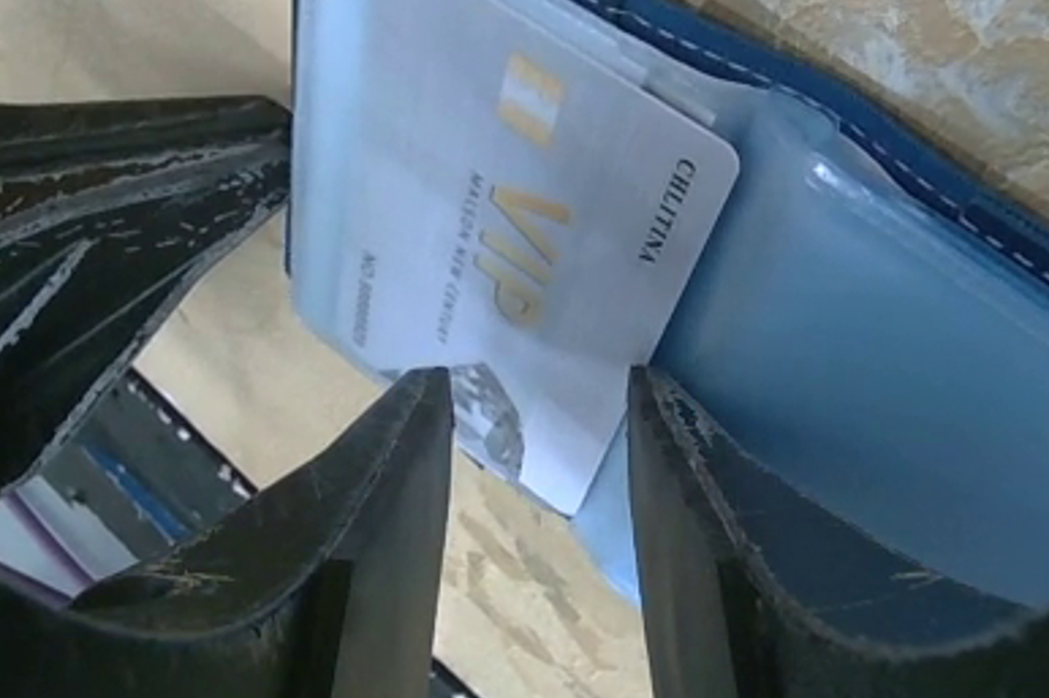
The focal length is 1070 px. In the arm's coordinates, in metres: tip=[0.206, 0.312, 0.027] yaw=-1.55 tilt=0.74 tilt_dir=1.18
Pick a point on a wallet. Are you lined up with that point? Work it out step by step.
Wallet: at (1015, 422)
Where the gripper would land if it went straight down: (571, 363)
Gap right in the picture ≈ 0.058 m
Gap up in the picture ≈ 0.022 m (as if seen from straight overhead; perspective puts the point's pixel below the landing spot)
Picture right, in the arm's axes = (cos(yaw), sin(yaw)) = (cos(-1.55), sin(-1.55)) = (0.021, -1.000)
Picture up, in the arm's axes = (-sin(yaw), cos(yaw)) = (1.000, 0.021)
Move = gap right · picture right + gap up · picture up = 0.058 · (0.021, -1.000) + 0.022 · (1.000, 0.021) = (0.023, -0.058) m
Target = tip + move = (0.206, 0.312) + (0.023, -0.058) = (0.229, 0.254) m
Length of the move = √(0.023² + (-0.058)²) = 0.062 m
Lined up (within 0.02 m)? 0.062 ≥ 0.02, so no
